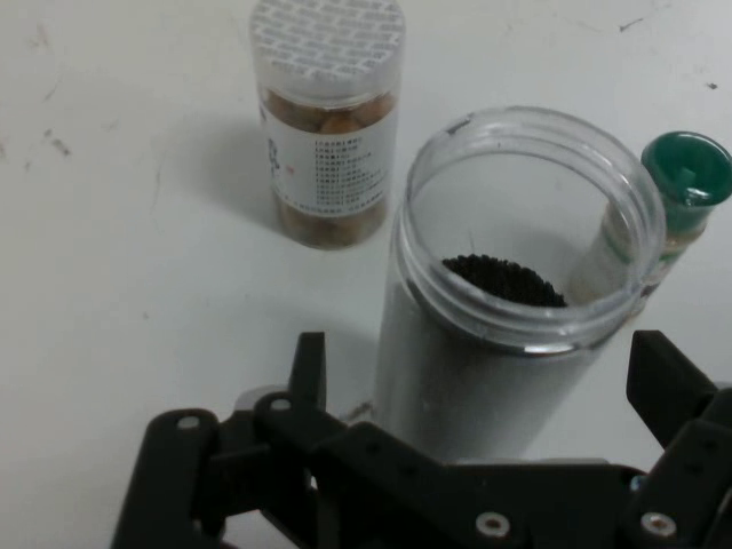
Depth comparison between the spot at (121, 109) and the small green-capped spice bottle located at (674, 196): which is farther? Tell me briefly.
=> My answer is the spot at (121, 109).
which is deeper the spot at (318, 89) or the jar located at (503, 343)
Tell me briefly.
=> The spot at (318, 89) is further away.
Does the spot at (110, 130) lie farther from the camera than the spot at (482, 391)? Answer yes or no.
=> yes
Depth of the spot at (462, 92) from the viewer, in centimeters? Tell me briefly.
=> Somewhere near 43.3 centimeters.
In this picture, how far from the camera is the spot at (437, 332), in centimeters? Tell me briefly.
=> Approximately 17.6 centimeters.
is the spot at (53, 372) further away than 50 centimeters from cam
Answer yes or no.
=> no
